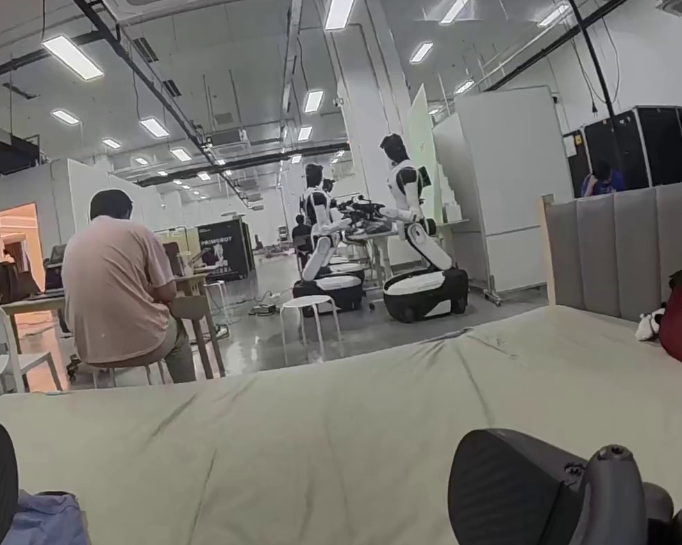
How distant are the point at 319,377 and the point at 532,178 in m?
3.004

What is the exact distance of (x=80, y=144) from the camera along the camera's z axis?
6.705 metres

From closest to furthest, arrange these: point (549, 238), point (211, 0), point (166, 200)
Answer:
point (549, 238)
point (211, 0)
point (166, 200)

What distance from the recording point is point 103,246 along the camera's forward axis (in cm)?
139.5

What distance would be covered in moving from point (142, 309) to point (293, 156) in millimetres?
7080

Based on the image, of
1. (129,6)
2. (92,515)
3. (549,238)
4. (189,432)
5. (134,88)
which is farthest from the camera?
(134,88)

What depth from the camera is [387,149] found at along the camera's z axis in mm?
3256

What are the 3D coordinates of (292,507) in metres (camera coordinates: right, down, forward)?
(-0.053, 0.348, 0.524)

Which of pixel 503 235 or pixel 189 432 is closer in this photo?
pixel 189 432

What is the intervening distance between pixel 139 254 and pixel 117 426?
860 mm

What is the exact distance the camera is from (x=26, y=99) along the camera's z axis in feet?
18.676

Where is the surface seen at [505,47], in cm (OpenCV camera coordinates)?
(411.2, -493.2, 784.3)

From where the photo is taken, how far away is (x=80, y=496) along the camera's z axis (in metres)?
0.510

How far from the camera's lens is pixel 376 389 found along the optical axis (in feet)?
3.087

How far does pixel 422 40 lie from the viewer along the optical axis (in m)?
7.232

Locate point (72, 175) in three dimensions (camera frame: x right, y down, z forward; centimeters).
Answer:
(-473.5, -172.5, 577.8)

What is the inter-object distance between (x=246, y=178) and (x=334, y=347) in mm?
6008

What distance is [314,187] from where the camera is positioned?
4027 mm

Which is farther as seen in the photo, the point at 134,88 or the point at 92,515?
the point at 134,88

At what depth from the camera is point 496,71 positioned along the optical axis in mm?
8062

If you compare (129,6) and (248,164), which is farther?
(248,164)

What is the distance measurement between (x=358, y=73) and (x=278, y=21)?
6.632 feet

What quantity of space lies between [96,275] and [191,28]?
650.5cm
